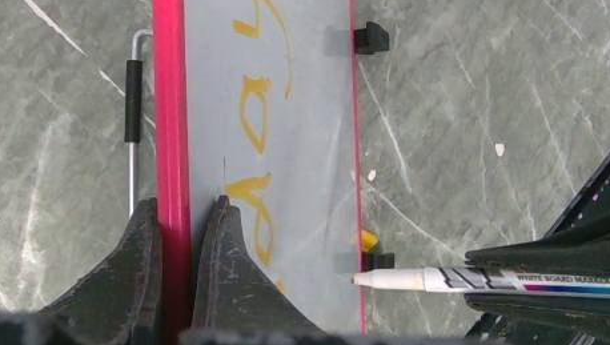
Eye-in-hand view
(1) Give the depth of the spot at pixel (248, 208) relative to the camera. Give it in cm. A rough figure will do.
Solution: Around 17 cm
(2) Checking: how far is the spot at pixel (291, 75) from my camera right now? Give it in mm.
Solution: Around 227 mm
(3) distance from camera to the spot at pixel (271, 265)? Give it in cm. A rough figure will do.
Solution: Around 19 cm
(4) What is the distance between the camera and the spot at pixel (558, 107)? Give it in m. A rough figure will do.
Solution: Around 0.48 m
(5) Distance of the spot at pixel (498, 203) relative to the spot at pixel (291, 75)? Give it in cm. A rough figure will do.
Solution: Around 28 cm
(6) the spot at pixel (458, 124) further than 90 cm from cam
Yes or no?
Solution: No
